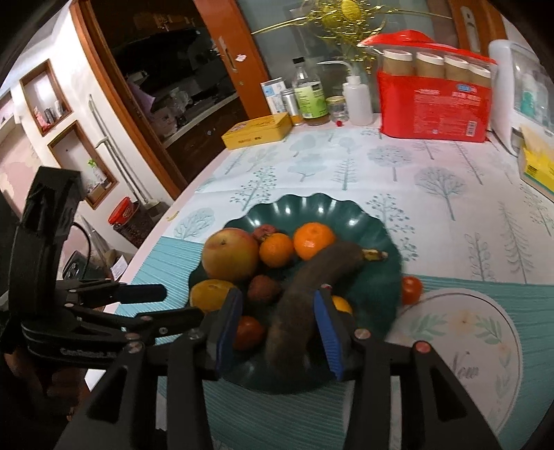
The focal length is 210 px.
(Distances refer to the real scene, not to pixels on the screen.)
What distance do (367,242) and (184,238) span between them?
30.1 cm

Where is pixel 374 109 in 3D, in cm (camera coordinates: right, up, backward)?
(27.0, 36.1, -46.8)

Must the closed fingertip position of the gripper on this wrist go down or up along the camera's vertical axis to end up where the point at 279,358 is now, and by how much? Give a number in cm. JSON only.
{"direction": "down", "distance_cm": 4.9}

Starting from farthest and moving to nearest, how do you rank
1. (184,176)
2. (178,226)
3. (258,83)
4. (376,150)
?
(184,176) > (258,83) > (178,226) > (376,150)

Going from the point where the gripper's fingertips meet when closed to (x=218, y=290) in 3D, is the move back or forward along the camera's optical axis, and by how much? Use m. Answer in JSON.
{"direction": "forward", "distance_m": 0.067}

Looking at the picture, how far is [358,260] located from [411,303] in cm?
6.8

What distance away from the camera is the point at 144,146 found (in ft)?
3.016

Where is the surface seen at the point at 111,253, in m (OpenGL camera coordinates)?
(-1.195, -0.106, -1.177)

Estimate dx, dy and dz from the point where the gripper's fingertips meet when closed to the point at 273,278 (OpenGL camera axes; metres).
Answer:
(-0.006, -0.009, -0.107)

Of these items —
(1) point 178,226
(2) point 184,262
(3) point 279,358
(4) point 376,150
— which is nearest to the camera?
(3) point 279,358

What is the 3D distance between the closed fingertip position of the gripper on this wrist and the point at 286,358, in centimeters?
4.9

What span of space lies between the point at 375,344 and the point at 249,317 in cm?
14.5

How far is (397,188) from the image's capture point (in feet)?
0.897

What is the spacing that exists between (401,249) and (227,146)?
537 mm

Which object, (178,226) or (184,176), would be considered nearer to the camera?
(178,226)

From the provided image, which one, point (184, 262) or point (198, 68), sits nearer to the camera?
point (184, 262)

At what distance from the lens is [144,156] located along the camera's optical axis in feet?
3.202

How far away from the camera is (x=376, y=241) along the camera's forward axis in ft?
0.687

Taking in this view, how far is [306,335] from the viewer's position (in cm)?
14.5

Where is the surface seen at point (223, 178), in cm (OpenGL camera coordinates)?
(-12.6, 13.8, -46.2)

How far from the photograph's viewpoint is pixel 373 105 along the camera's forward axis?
46.1 cm

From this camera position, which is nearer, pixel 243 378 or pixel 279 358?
pixel 279 358

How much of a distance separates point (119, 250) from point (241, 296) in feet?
5.279

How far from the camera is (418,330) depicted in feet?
0.500

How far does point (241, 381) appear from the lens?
0.499 feet

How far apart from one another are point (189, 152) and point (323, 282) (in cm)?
140.4

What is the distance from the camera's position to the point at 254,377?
15.6cm
